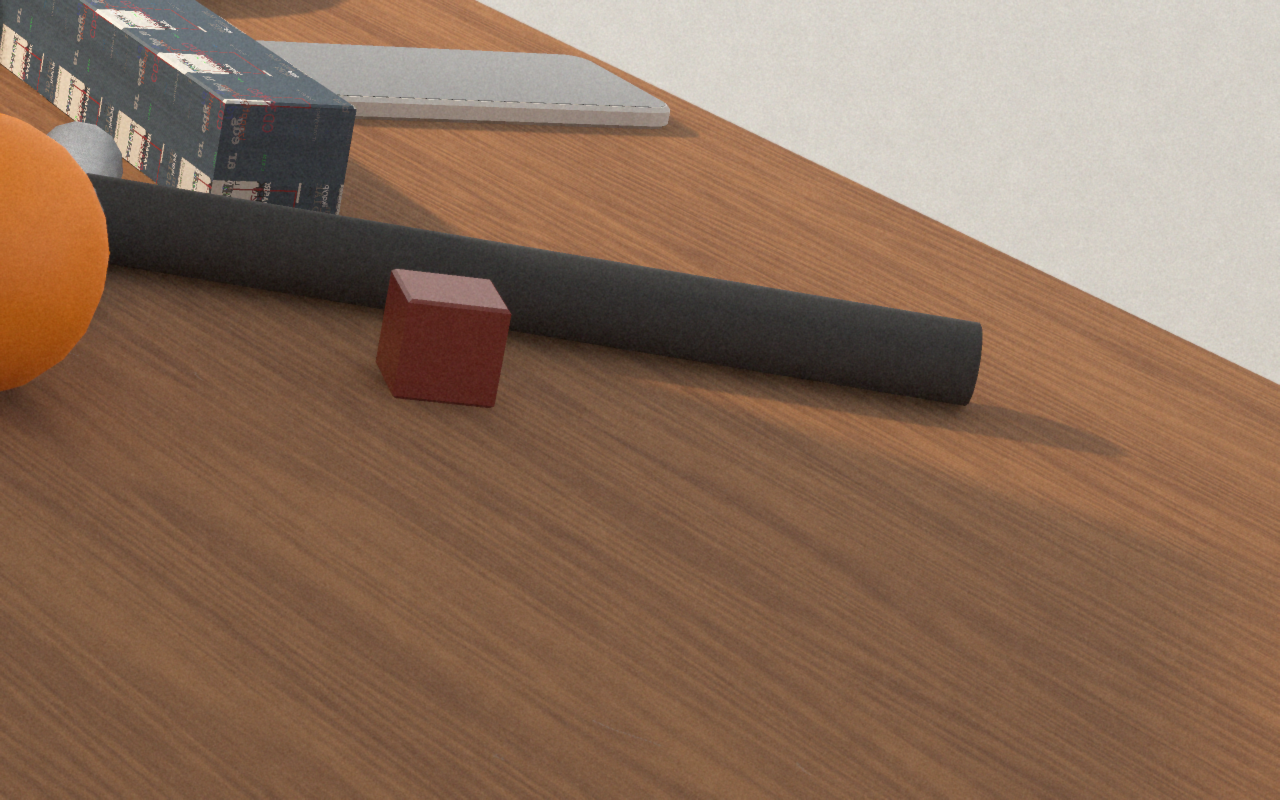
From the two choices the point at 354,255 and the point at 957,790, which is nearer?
the point at 957,790

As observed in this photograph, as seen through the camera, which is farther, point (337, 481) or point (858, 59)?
point (858, 59)

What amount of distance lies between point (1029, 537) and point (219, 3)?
1.759 ft

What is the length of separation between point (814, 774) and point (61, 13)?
0.53 metres

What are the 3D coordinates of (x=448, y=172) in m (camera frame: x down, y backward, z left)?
(-0.076, -1.366, 0.064)

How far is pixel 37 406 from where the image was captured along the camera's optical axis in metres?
1.06

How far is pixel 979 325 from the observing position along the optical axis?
1.21 meters

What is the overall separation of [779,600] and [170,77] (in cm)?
34.2

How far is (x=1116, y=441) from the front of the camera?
1213mm

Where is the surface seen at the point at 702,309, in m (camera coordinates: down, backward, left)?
(-0.026, -1.194, -0.018)

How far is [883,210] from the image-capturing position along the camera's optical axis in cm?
142.7

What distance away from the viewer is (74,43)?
1.34 m

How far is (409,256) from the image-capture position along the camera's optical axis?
118.6 cm

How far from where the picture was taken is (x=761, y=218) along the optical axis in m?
1.39

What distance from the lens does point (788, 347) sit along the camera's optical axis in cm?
119.7

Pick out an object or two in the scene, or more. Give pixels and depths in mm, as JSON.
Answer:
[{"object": "phone", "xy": [474, 86], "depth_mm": 1453}, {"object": "hammer", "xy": [529, 286], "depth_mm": 1189}]

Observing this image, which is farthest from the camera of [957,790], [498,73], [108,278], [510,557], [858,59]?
[858,59]

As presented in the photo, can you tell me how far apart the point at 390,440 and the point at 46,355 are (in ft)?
0.33
